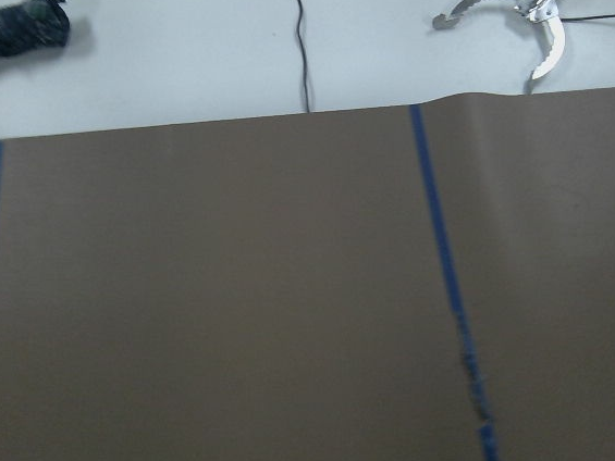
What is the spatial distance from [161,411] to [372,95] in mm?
414

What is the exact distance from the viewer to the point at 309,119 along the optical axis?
18.80 inches

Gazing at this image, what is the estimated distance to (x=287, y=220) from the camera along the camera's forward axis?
1.461ft

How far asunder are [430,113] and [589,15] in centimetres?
32.3

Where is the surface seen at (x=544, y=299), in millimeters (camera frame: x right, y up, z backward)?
(192, -56, -411)

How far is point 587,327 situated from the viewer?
0.401 meters

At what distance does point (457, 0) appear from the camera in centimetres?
63.9

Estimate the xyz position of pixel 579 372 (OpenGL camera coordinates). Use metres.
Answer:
(0.209, -0.109, -0.391)

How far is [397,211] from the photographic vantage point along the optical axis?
1.451 feet

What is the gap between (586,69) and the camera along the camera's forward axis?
59.9 cm

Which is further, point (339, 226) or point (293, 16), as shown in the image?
point (293, 16)

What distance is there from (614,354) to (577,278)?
0.063 m

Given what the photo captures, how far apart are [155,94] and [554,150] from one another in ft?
1.485

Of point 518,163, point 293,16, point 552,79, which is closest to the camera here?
point 518,163

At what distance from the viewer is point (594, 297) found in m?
0.409

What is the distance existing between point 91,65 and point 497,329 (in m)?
0.564

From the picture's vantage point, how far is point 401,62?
617 millimetres

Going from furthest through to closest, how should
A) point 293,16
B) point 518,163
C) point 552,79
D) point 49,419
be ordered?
point 293,16 > point 552,79 > point 518,163 > point 49,419

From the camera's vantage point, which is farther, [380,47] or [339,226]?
[380,47]

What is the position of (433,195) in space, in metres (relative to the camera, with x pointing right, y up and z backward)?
(0.111, 0.031, -0.446)

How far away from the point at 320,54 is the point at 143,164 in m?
0.278

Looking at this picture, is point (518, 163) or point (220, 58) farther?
point (220, 58)

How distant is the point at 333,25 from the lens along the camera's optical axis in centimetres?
64.0
